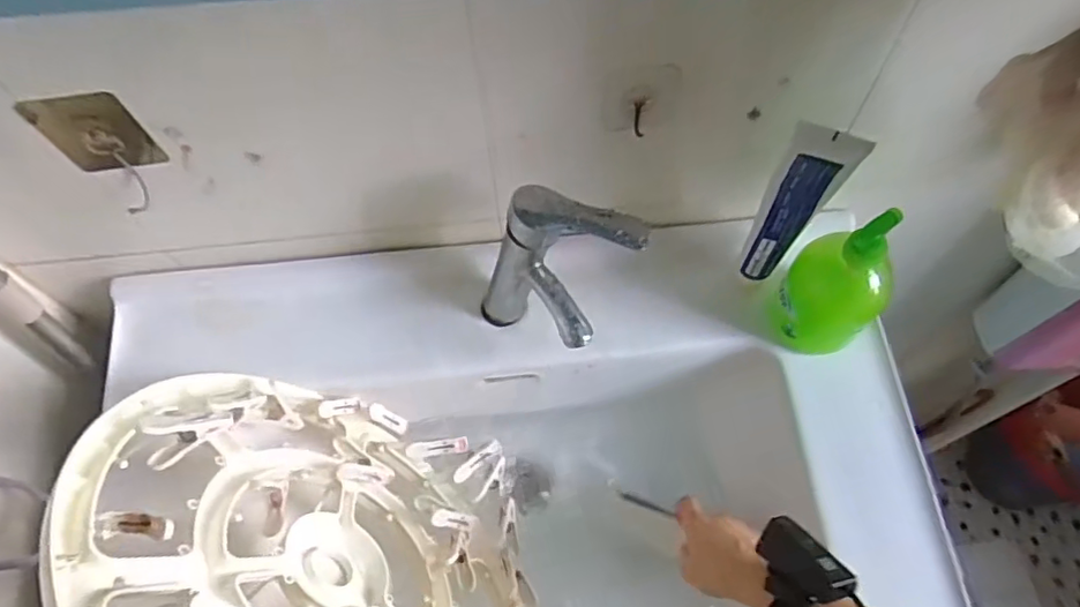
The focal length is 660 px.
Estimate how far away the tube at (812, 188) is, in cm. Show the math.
Edges: (855, 136), (741, 275)
Physical size: about 14.3 cm
Apparent size = sqrt((855 - 741)^2 + (275 - 136)^2) = 180 px
Distance = focal length * physical size / apparent size = 660 * 14.3 / 180 = 52.4 cm
